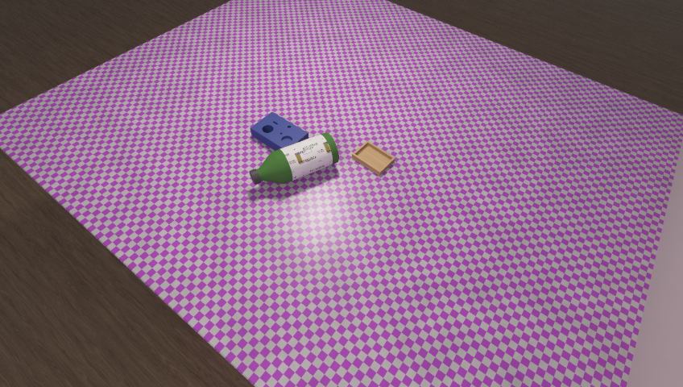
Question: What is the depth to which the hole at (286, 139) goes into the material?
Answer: 0.6 centimeters.

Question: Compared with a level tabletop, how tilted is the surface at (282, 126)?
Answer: 0 deg.

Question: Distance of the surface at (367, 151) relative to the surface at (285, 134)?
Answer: 18.7 centimeters.

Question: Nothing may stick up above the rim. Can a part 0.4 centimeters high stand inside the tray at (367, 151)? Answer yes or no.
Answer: Yes.

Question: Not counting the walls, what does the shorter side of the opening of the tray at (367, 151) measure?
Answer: 4.7 centimeters.

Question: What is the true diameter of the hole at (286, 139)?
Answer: 2.4 centimeters.

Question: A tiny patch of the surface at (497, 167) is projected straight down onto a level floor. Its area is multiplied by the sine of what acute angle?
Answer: 90 deg.

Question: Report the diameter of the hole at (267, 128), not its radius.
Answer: 2.5 centimeters.

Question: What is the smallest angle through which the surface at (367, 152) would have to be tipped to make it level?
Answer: 1 deg.

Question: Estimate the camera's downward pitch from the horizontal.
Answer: 54 deg.

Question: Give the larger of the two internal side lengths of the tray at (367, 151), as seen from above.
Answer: 6.9 centimeters.

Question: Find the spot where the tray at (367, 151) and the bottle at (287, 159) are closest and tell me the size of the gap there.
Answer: 4.2 centimeters.

